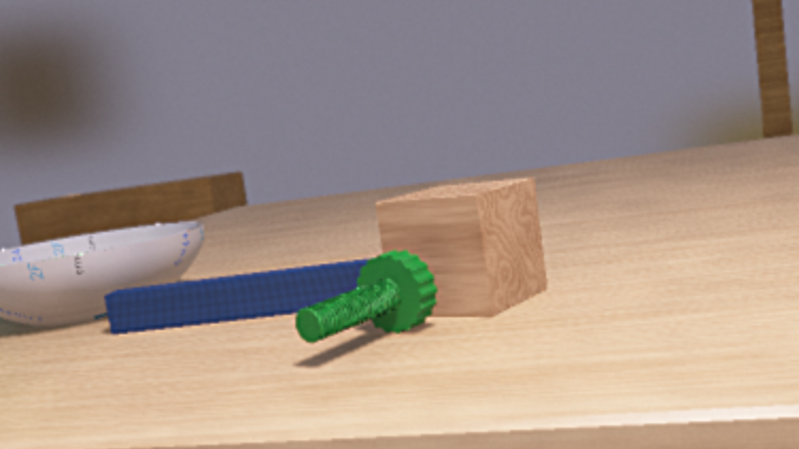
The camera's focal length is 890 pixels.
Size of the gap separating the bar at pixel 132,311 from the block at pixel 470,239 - 0.9 cm
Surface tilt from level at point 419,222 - 90°
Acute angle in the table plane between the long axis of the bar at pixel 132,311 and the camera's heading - 83°
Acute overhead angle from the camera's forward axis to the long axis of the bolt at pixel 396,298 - 36°
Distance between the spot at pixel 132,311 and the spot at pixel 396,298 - 14.1 cm
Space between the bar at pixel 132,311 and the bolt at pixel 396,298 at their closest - 4.2 cm
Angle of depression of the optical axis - 6°
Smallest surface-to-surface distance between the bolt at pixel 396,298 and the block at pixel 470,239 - 1.4 cm
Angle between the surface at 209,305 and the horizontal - 90°
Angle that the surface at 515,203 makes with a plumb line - 0°
